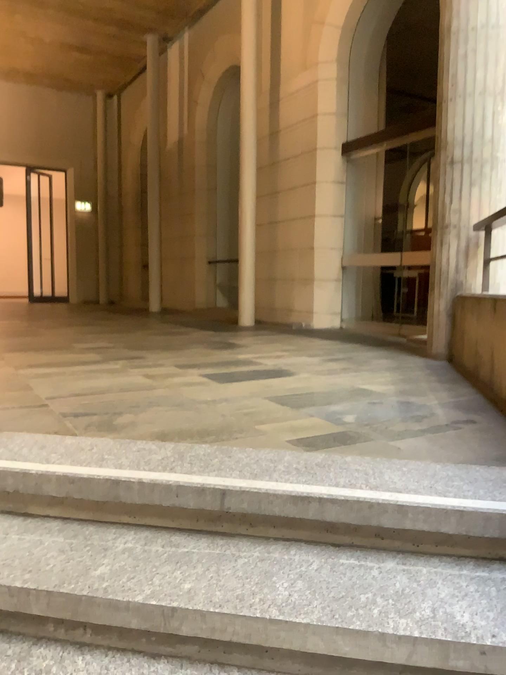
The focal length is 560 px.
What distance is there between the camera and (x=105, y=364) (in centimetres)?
355

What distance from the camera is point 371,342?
4.80 meters

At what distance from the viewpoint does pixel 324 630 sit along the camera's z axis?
1.18 metres

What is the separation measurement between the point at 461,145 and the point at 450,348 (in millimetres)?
1367

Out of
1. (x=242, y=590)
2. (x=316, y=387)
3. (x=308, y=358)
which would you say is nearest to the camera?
(x=242, y=590)

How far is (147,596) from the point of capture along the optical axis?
127 centimetres

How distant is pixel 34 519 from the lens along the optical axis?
5.44 feet

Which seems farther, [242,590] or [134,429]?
[134,429]

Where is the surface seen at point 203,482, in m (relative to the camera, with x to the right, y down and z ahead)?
(-0.14, 0.42, 1.56)

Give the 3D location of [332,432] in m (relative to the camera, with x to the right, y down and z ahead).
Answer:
(0.29, 0.37, 2.07)

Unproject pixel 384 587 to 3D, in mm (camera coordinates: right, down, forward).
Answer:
(305, 592, 1294)

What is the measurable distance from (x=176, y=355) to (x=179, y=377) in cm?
81

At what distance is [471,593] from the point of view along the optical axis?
1.27 meters

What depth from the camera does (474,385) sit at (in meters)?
3.02

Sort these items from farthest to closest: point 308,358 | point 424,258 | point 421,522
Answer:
point 424,258 → point 308,358 → point 421,522

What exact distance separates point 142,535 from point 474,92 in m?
3.52

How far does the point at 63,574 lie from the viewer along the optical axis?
1.35m

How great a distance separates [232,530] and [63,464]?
542 mm

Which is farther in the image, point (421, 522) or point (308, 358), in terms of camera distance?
point (308, 358)

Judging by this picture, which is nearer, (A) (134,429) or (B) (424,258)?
(A) (134,429)

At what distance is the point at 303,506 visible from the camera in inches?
58.7

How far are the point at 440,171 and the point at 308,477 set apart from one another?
9.82 ft

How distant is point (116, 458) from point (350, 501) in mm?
727
